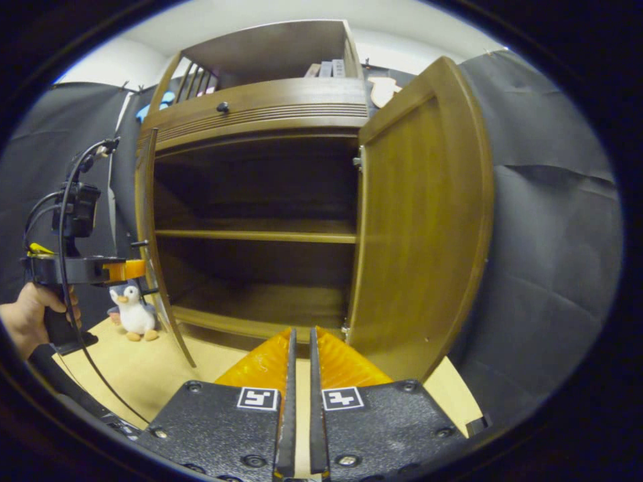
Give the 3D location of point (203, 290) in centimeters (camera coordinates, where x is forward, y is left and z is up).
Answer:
(67.6, 42.7, -20.6)

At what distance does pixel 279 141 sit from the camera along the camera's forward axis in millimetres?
382

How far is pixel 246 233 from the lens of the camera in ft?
1.34

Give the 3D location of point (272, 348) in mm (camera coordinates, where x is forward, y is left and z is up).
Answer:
(109, 28, -72)

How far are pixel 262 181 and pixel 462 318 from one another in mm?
658

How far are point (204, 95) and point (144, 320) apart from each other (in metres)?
0.75

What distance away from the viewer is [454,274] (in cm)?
13.2

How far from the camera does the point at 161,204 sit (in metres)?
0.47

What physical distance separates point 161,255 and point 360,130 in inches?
24.74

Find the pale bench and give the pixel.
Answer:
(140, 368)

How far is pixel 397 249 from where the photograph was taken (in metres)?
0.24

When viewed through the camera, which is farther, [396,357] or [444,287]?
[396,357]

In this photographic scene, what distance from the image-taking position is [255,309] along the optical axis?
0.62m

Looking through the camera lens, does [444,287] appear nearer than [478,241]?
No

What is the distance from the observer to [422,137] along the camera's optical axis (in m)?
0.16

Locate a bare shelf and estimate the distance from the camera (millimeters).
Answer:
[253, 236], 405 millimeters

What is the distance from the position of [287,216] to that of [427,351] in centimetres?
58.4

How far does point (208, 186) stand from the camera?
64.6cm

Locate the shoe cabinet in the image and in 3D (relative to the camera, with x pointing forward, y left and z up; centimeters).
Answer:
(267, 113), at (33.6, 9.6, 28.0)

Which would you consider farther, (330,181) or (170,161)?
(330,181)
